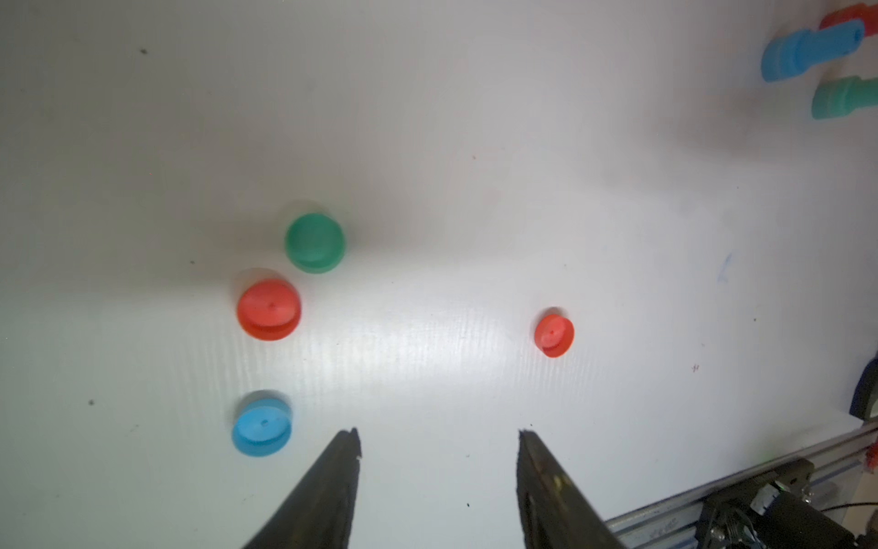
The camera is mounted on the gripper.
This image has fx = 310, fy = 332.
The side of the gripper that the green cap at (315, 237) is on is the left.
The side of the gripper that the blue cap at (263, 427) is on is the left.
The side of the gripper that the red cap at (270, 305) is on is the left.
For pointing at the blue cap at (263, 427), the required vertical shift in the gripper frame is down.
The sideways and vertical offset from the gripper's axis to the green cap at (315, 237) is 5.7 cm to the left and 3.7 cm up.
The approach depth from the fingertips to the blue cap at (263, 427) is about 4.3 cm.
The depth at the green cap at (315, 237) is 14.4 cm.
